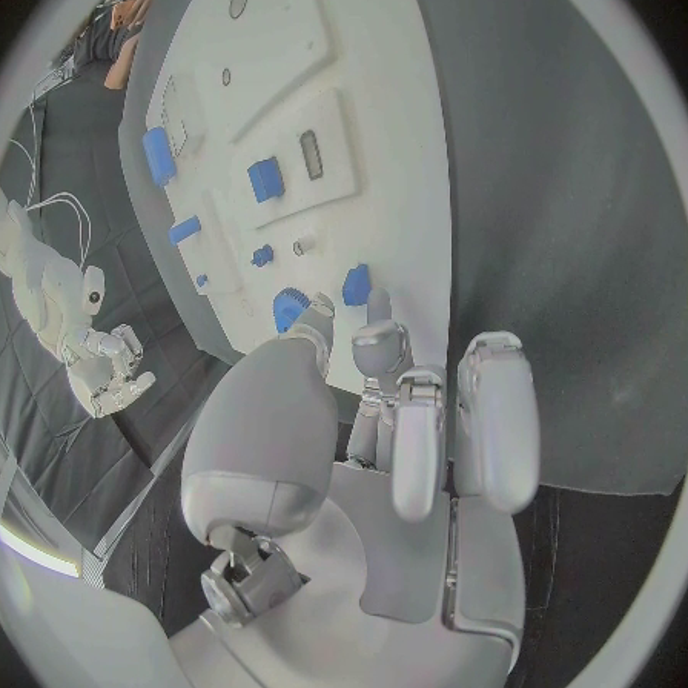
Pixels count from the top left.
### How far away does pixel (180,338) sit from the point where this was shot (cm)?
About 104.1 cm

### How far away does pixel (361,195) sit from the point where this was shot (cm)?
About 11.7 cm

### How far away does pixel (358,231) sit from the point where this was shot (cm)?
About 13.1 cm

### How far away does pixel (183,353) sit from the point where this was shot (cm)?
About 108.2 cm

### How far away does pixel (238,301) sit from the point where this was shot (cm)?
About 27.6 cm

